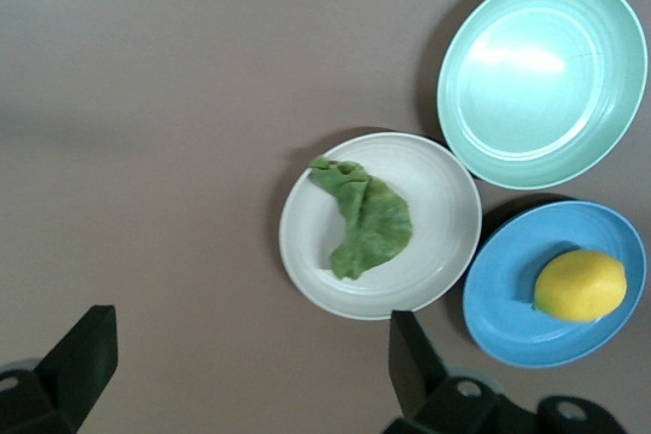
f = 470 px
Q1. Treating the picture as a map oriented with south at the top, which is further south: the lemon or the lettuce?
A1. The lettuce.

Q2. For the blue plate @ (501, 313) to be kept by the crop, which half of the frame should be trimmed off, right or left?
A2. Left.

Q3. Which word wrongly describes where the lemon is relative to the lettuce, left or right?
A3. Left.

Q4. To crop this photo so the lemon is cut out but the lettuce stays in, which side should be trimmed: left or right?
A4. Right.

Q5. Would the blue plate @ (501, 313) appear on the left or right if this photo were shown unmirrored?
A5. Right.

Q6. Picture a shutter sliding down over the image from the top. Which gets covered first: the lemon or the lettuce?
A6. The lettuce.

